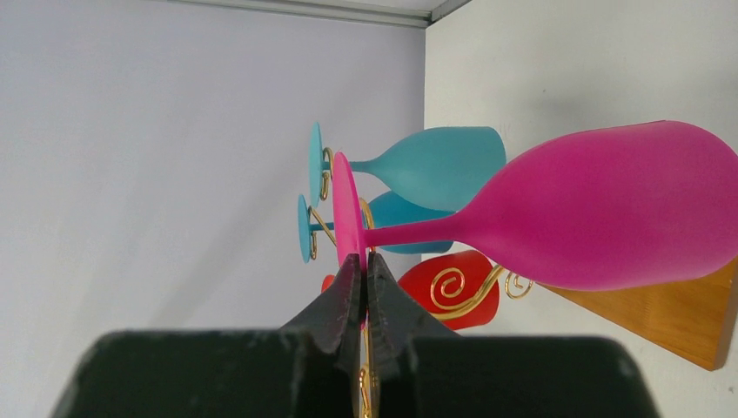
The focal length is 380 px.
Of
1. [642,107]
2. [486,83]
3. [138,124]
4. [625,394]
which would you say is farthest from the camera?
[138,124]

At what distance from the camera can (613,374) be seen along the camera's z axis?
1.21 inches

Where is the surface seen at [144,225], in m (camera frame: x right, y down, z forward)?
(-0.434, 0.025, 0.717)

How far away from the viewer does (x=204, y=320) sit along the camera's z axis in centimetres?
79.2

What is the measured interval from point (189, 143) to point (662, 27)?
0.724 meters

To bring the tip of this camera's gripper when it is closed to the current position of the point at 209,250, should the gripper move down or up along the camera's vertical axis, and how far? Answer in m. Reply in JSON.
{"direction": "down", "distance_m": 0.060}

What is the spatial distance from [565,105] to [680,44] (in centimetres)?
13.4

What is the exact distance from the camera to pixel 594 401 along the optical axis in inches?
1.16

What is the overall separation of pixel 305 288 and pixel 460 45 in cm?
59.5

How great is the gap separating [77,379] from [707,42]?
47.4cm

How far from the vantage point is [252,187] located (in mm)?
768

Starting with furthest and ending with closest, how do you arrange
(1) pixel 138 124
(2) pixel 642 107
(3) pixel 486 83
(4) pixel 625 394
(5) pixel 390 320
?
(1) pixel 138 124
(3) pixel 486 83
(2) pixel 642 107
(5) pixel 390 320
(4) pixel 625 394

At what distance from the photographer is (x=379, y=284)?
10.5cm

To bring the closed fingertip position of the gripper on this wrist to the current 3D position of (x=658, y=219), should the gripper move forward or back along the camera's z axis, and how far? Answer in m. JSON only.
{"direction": "back", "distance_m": 0.019}

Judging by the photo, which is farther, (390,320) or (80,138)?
(80,138)

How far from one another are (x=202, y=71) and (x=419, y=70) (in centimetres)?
44.4

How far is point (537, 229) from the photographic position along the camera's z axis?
136 mm

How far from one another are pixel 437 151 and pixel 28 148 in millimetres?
715

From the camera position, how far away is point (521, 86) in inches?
21.54

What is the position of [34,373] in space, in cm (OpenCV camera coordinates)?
(-63.9, 30.7, 71.1)

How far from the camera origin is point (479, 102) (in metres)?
0.642

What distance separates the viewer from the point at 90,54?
0.638m

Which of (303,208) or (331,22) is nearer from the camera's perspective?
(303,208)

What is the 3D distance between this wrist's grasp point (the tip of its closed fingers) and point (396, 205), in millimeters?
268

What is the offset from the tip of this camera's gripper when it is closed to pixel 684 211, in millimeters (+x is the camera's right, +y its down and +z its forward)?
(111, -18, -19)

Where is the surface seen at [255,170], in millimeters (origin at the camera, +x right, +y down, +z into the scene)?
(-232, -85, 762)

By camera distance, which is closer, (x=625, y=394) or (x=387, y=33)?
(x=625, y=394)
